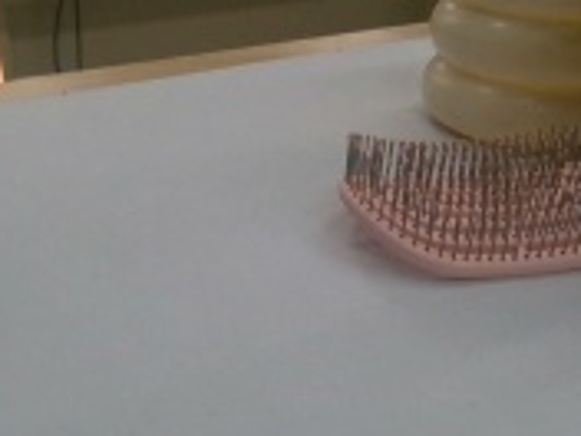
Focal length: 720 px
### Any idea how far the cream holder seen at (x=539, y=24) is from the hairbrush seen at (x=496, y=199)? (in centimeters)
Around 10.8 centimeters

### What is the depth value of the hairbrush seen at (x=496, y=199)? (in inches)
Around 11.0 inches

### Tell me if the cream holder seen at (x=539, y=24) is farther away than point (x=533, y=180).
Yes

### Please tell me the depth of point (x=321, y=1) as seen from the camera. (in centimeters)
Around 183.2 centimeters

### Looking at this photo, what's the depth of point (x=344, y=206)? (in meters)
Around 0.315 meters

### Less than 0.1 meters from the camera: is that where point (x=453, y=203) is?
No

